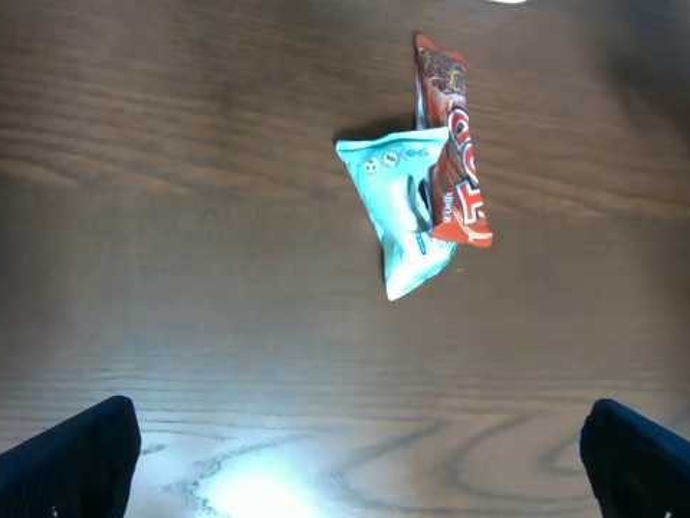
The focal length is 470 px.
Say the depth of pixel (84, 174). Measure in inches. Leave out the unit.
12.8
Report the depth value at pixel (46, 157). Measure in inches. Leave out the unit.
12.6
Tell me how far into the scene pixel (431, 261) sits, measured from the camera. Measure in inches. Leave out the unit.
13.6
Could you work out the distance between pixel (546, 256) and pixel (431, 261)? Measure in inches. Leave out the unit.
5.4
Depth reading at pixel (546, 256)? Measure in inches. Leave out the unit.
16.3
Distance of pixel (611, 130) relative to pixel (554, 478)? Measure in inches. Leave out the unit.
12.9
